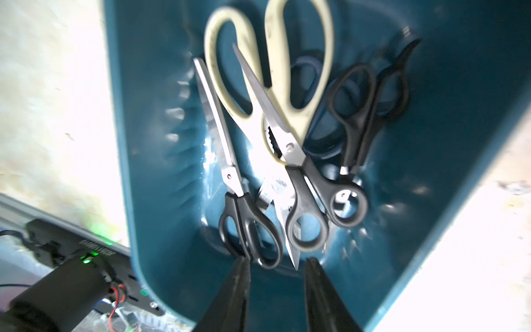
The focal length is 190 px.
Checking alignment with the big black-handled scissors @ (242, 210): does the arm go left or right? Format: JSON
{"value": "left"}
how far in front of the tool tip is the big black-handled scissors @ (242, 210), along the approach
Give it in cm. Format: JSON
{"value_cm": 5.7}
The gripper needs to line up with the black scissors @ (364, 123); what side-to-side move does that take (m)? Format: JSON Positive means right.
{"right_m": 0.059}
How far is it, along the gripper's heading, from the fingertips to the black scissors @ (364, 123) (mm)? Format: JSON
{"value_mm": 53}
